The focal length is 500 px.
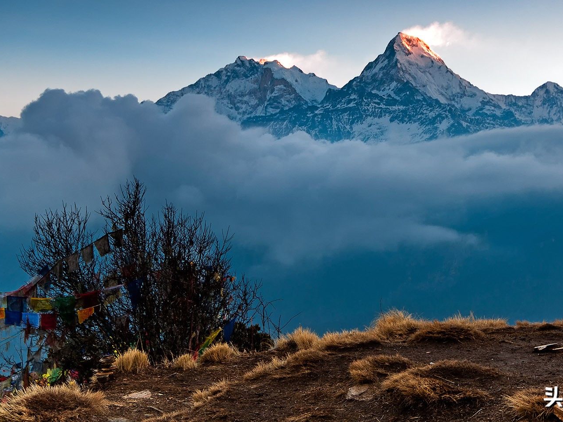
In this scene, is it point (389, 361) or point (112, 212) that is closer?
point (389, 361)

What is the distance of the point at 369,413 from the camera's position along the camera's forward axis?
5.71 m

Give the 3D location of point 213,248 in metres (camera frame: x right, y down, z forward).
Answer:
(-1.99, 1.12, 15.20)

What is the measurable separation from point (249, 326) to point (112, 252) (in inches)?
184

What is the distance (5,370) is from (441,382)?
13358 mm

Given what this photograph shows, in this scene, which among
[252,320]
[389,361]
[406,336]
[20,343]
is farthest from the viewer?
[252,320]

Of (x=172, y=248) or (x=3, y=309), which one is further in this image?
(x=172, y=248)

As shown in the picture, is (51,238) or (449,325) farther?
(51,238)

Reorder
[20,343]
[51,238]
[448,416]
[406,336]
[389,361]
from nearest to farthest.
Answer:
1. [448,416]
2. [389,361]
3. [406,336]
4. [20,343]
5. [51,238]

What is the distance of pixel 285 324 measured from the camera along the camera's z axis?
13756 millimetres

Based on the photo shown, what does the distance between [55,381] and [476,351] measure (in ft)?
33.5

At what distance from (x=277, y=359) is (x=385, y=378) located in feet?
8.86

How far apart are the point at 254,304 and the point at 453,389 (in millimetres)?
10752

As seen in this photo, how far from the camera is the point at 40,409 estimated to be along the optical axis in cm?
640

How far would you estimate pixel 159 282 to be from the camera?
1279 cm

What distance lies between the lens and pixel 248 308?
14573mm

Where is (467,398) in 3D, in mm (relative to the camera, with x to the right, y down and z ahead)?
(2057, 2086, 5397)

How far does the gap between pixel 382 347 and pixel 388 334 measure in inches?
38.3

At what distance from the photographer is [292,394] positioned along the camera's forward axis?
273 inches

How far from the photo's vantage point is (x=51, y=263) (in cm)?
1902

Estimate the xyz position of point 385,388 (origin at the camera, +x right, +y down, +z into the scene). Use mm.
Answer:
(1251, 2138, 5948)

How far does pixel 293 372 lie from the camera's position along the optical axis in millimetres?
7858

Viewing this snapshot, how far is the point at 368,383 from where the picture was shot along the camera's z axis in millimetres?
6537
